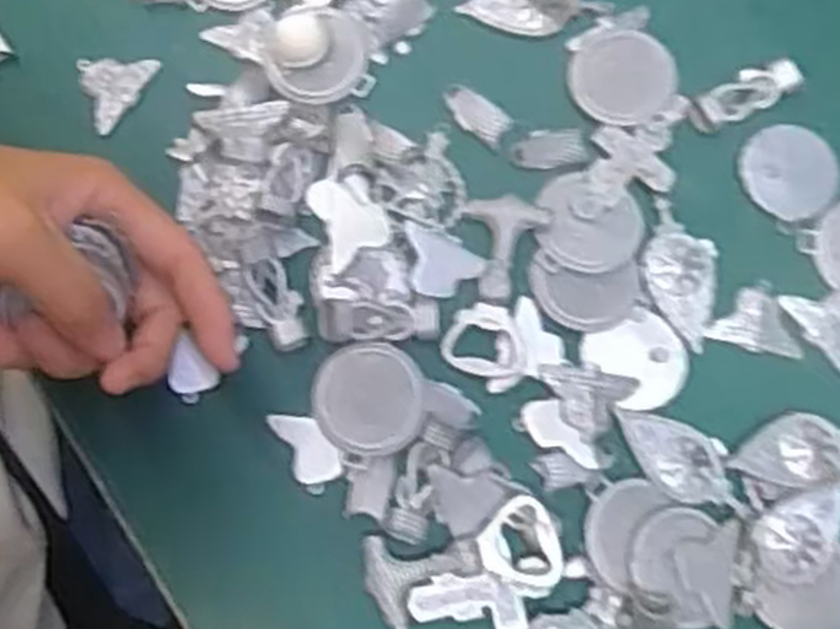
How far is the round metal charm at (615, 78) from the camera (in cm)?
41.4
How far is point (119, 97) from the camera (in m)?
0.41
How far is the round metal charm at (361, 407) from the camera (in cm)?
38.4
